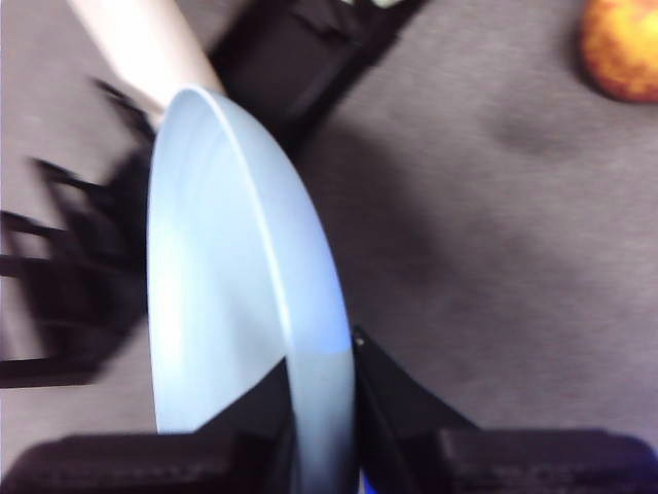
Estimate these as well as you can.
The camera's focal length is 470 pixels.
At what distance from the camera does the surface at (527, 62) appear?
(a) 158 millimeters
(b) 269 millimeters
Answer: b
Please report the distance between the lens and the surface at (541, 95).
(a) 435 millimeters
(b) 261 millimeters
Answer: b
So how far is the surface at (221, 100) from the surface at (502, 180)?
(a) 449 millimeters
(b) 115 millimeters
(c) 181 millimeters
(d) 285 millimeters
Answer: c
What's the distance from my viewpoint to the surface at (598, 46)?
(a) 224 millimeters
(b) 159 millimeters
Answer: a
distance the surface at (601, 444) and the surface at (527, 62)
(a) 262 millimeters
(b) 447 millimeters
Answer: a
200 millimeters — is the surface at (221, 100) closer than that to the camera?
(a) Yes
(b) No
Answer: a
Which has the larger depth value, the surface at (502, 180) or the surface at (601, 444)?
(a) the surface at (502, 180)
(b) the surface at (601, 444)
Answer: a
